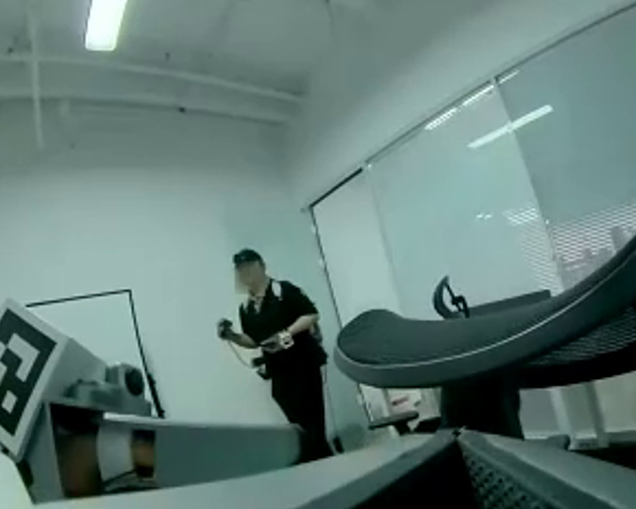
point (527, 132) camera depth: 162.3 cm
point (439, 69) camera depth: 212.6 cm
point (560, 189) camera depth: 148.1 cm
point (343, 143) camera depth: 305.4 cm
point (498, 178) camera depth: 180.7 cm
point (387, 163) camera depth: 262.4 cm
